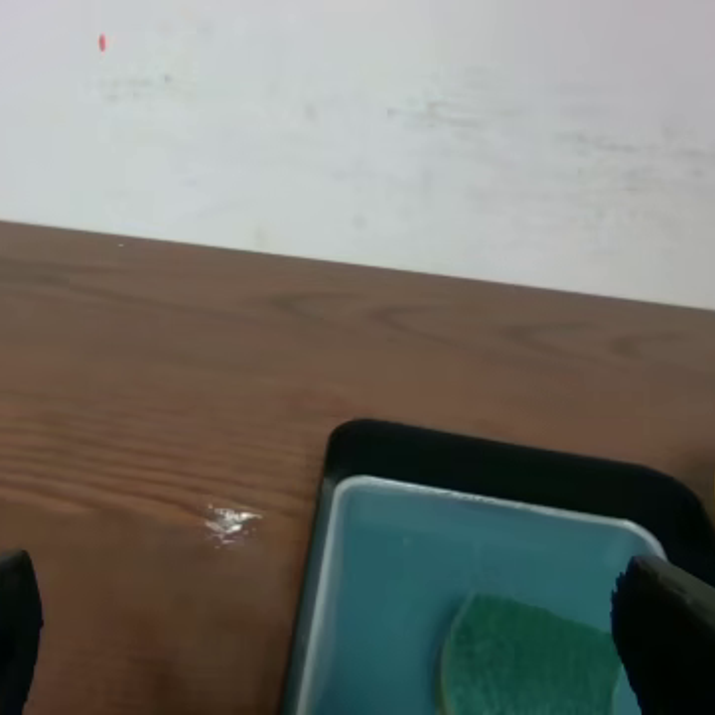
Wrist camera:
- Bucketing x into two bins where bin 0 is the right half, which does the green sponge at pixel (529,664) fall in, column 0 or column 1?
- Column 0.
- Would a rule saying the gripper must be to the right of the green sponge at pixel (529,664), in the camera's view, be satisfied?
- No.
